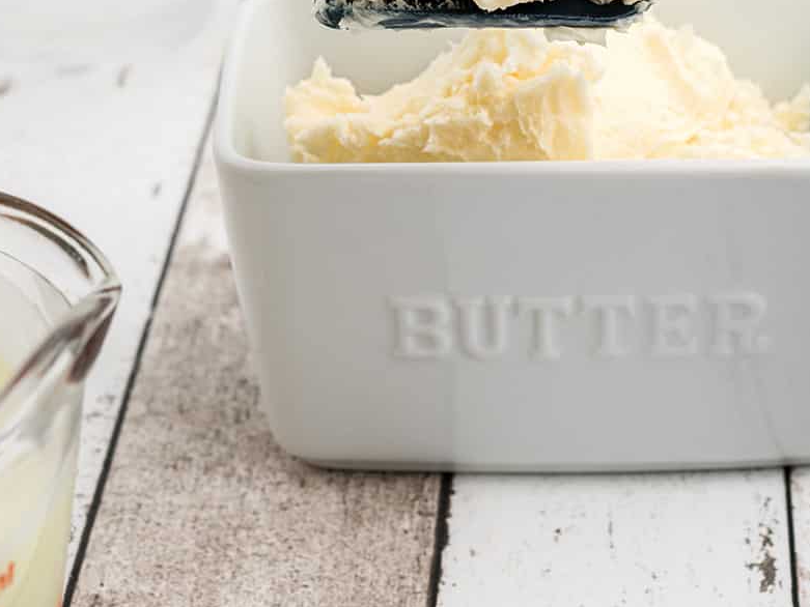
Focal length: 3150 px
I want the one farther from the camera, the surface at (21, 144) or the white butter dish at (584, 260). It would be the surface at (21, 144).
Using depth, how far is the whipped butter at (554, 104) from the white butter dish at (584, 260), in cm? The distance is about 3.9 centimetres.
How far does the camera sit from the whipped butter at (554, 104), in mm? Approximately 771 millimetres.
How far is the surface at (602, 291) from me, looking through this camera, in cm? It's roughly 77.3 centimetres from the lens.
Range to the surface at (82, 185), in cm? Roughly 91.9 centimetres.
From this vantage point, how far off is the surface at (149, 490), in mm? 808 millimetres.
